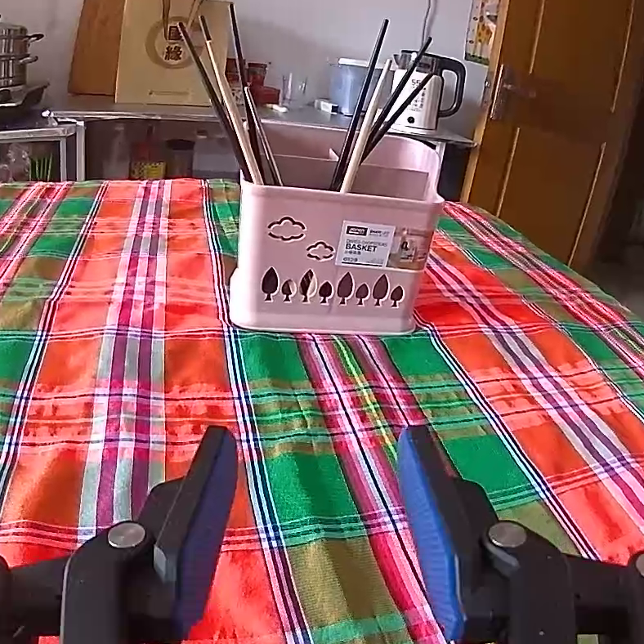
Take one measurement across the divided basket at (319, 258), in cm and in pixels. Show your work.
Actual span ≈ 13.9 cm
Edges: (240, 224), (430, 243)
Apparent span = √((430 − 240)² + (243 − 224)²) = 191 px
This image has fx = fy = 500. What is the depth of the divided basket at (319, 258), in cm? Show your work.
Distance = focal length × actual span ÷ apparent span = 500 × 13.9 ÷ 191 = 36.4 cm
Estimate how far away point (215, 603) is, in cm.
18.0
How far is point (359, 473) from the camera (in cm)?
26.0
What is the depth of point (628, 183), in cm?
286.3
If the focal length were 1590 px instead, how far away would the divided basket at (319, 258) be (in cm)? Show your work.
Distance = focal length × actual span ÷ apparent span = 1590 × 13.9 ÷ 191 = 115.7 cm
